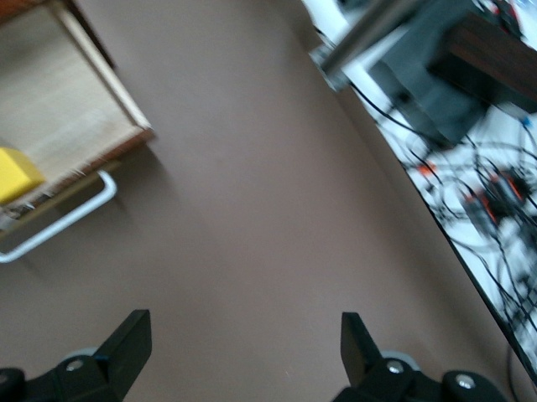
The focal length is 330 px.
camera image wise should i go up or down to be aiming at the white handle
Answer: Up.
How far do I shift left or right to line up with the white handle?
Answer: Left: 21.4 cm.
Can you confirm the yellow block lies to the right of the end effector? Return a boolean.
Answer: False
find the forward offset of the yellow block from the fingertips along the tool axis
Answer: 21.7 cm.
